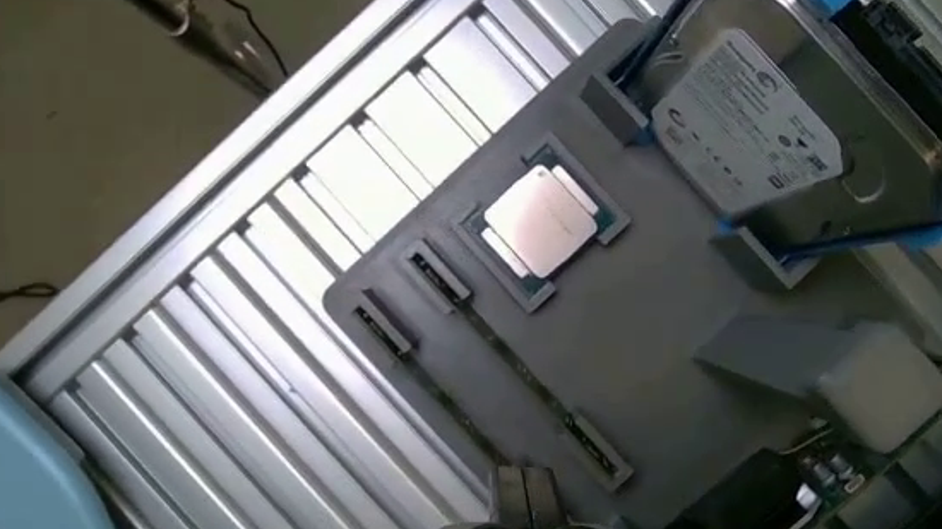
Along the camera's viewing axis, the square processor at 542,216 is 31.2cm out.
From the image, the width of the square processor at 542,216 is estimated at 4.7cm.
